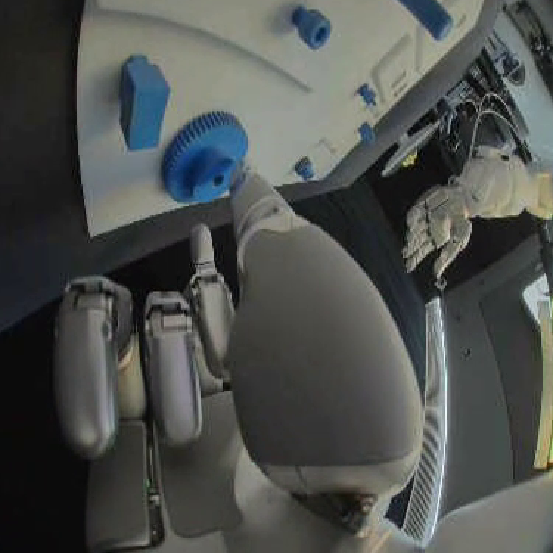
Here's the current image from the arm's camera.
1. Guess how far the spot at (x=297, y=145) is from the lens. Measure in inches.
8.0in or so.
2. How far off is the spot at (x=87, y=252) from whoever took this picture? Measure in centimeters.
I'd estimate 11.3cm.
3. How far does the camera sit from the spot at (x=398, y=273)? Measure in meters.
It's roughly 1.866m from the lens.
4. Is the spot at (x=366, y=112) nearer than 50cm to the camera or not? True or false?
true
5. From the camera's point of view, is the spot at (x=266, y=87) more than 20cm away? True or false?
false
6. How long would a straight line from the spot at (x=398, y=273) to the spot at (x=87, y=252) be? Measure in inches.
~89.0in
